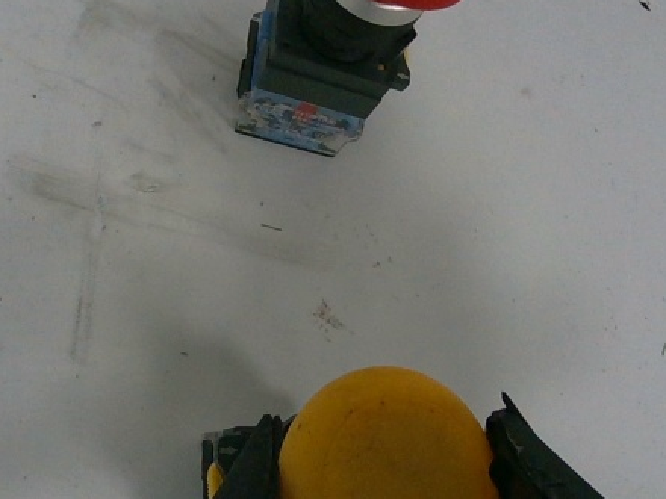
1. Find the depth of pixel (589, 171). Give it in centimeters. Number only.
23.3
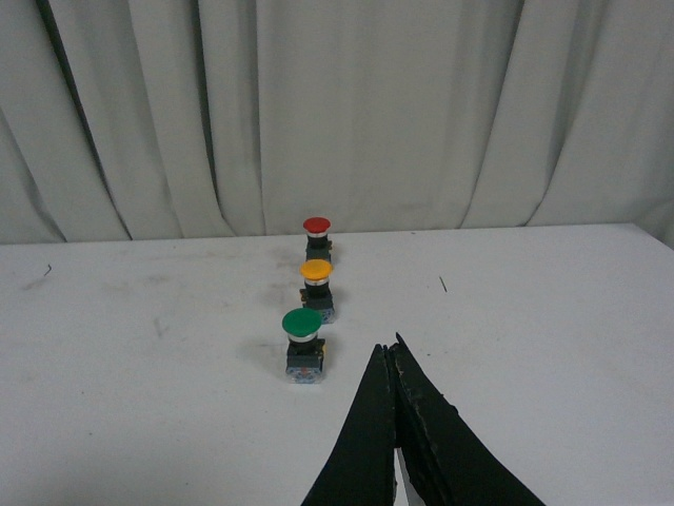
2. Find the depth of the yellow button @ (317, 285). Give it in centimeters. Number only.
48.2
